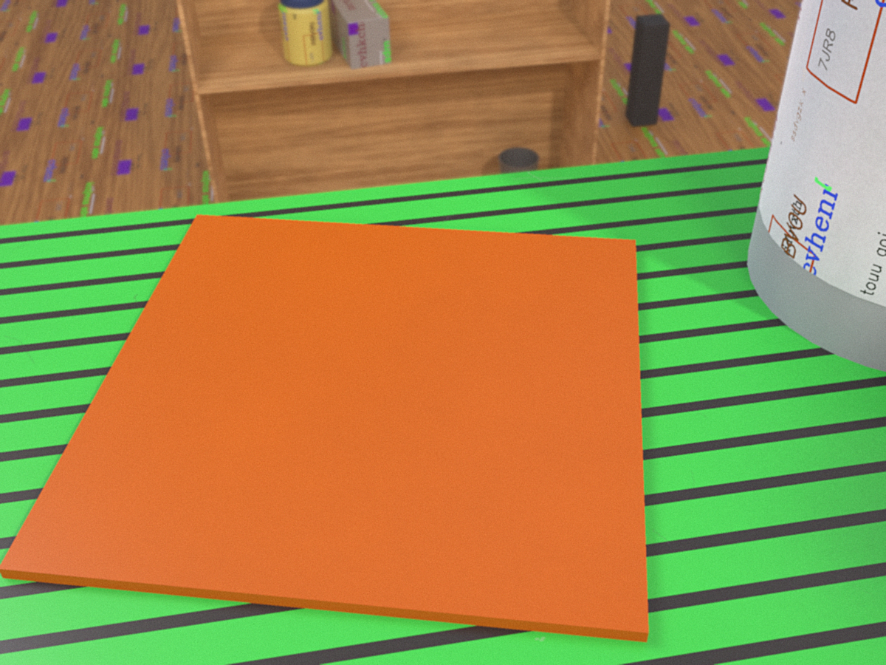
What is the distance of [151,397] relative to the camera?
191mm

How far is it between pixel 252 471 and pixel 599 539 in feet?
0.199

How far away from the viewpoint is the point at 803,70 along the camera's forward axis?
186mm

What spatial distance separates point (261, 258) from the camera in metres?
0.225

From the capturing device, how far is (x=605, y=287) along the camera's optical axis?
215mm

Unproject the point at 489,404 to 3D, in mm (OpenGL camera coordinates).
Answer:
(9, -13, -189)

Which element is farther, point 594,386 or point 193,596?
point 594,386

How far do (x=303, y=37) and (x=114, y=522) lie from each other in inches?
55.34

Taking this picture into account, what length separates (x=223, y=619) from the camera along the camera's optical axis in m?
0.157

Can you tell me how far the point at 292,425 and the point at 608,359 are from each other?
0.062 metres

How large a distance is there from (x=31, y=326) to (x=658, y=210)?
5.67 inches

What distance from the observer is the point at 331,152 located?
1779 millimetres

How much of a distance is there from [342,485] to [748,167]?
0.143m

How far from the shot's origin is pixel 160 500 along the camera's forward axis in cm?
17.2

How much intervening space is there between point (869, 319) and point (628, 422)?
5.2 centimetres

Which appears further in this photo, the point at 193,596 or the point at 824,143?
the point at 824,143

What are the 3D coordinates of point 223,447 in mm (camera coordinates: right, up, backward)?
(-39, -21, -181)

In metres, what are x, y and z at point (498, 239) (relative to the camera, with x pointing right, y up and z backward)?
(0.013, 0.021, -0.230)

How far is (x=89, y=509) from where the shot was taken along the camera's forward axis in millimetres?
171

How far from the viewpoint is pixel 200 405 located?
190 mm
